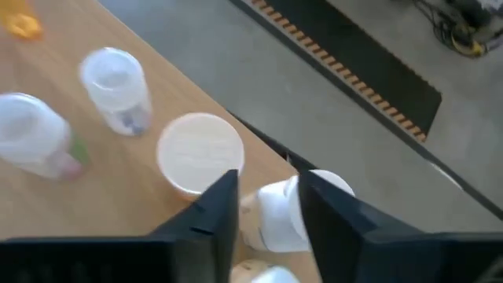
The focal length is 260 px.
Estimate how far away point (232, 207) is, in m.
0.08
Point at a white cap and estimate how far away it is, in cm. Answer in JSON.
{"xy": [200, 144], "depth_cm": 13.9}
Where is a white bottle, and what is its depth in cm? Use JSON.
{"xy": [112, 78], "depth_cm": 14.6}
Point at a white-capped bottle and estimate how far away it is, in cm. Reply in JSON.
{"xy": [42, 148], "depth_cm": 12.5}
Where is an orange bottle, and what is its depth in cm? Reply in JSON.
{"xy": [20, 22], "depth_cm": 19.8}
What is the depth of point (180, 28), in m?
1.47
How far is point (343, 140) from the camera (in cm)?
147.5
